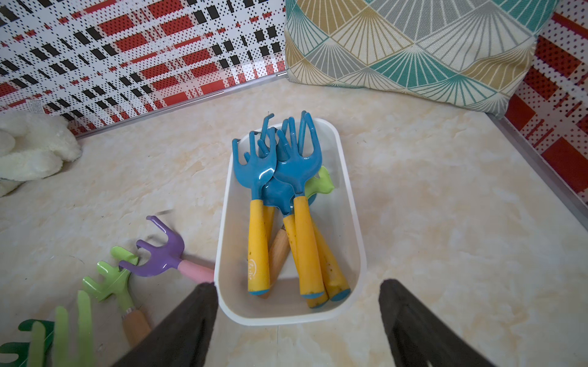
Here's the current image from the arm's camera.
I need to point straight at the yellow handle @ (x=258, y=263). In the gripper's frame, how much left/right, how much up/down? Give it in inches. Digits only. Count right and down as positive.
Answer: [-1.7, 3.8]
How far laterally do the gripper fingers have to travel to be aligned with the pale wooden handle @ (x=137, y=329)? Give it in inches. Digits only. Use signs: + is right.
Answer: -8.0
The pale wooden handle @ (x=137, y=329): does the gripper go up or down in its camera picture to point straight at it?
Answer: down
